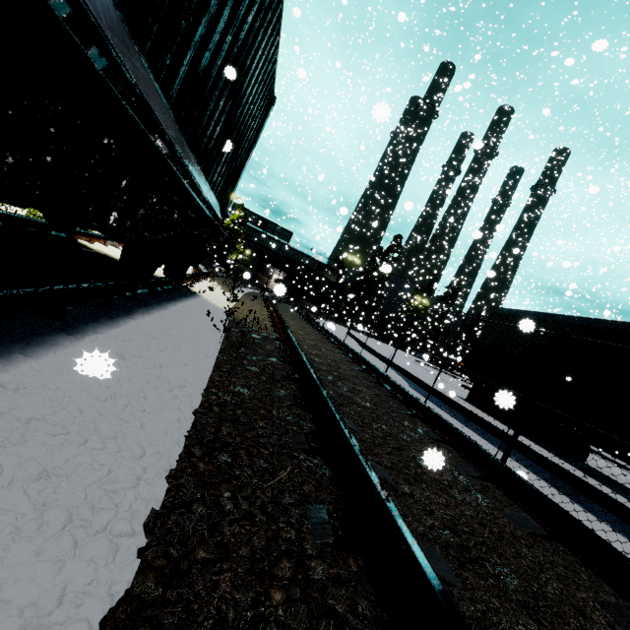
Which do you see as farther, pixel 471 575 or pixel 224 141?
pixel 224 141

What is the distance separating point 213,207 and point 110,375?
3.06 m

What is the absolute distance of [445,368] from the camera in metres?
51.3

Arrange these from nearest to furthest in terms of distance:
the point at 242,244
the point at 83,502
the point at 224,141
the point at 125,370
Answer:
the point at 83,502
the point at 125,370
the point at 224,141
the point at 242,244

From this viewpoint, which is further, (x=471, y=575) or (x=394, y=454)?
(x=394, y=454)

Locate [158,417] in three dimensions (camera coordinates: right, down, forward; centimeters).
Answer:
(-86, 57, 174)

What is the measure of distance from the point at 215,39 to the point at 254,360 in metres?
3.00

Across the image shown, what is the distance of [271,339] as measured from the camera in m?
5.37

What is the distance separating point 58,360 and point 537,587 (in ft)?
9.44

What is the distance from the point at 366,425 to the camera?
10.4 feet

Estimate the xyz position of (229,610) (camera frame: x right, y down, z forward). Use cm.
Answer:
(-25, 87, 92)

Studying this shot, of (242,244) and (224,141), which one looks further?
(242,244)

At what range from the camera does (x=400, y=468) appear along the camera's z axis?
250 cm

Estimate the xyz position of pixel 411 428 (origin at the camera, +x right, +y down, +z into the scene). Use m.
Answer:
(1.20, 1.41, 3.90)

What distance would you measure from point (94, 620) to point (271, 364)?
295 cm

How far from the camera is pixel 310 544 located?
1.25m

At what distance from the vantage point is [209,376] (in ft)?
8.86

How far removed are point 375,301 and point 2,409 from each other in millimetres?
61739

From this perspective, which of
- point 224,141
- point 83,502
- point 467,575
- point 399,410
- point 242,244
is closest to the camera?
point 83,502

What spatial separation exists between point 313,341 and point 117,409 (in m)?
6.57

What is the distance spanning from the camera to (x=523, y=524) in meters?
2.48

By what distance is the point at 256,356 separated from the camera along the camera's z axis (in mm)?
3900

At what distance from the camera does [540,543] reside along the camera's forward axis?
231 cm
